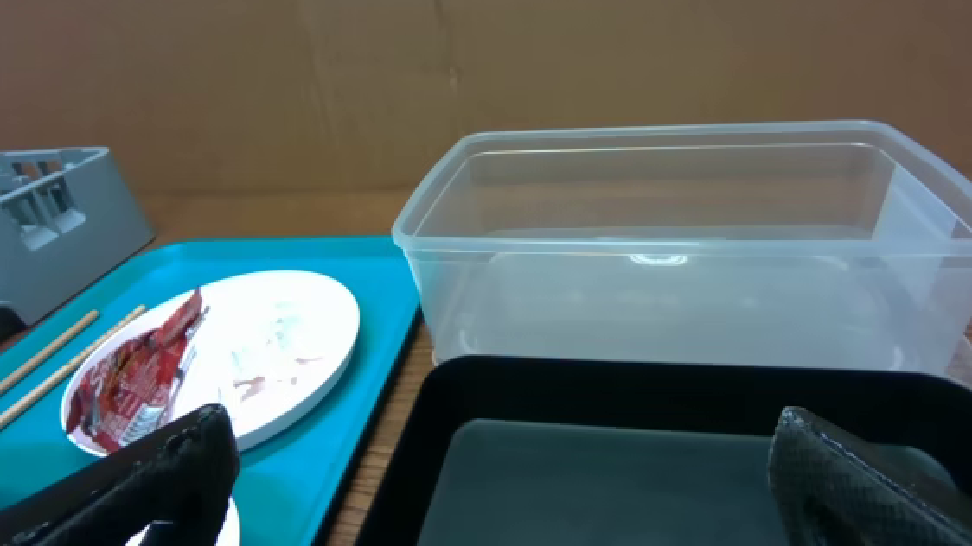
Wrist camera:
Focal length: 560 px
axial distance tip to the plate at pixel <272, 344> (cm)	26
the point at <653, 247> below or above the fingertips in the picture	above
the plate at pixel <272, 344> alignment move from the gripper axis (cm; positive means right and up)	(-16, -17)
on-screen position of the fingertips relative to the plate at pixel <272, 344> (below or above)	below
